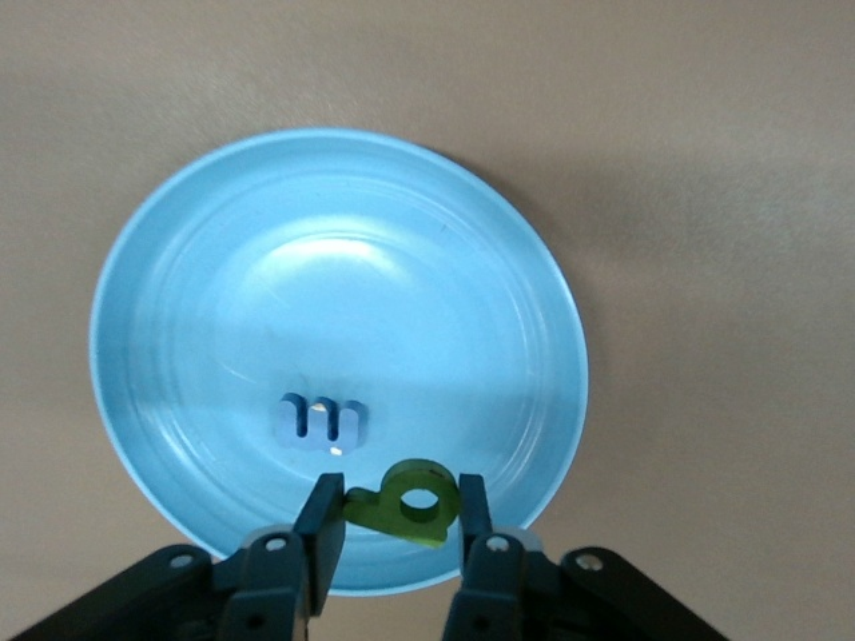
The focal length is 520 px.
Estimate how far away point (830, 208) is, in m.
0.202
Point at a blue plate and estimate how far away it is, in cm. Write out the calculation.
Location: (342, 266)
Endpoints: (91, 360), (575, 311)
Apparent size = sqrt((575 - 91)^2 + (360 - 311)^2) = 486 px
True size ≈ 19.0 cm
Distance from the camera = focal length * true size / apparent size = 520 * 19.0 / 486 = 20.3 cm
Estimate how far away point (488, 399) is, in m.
0.224
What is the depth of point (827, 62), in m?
0.187
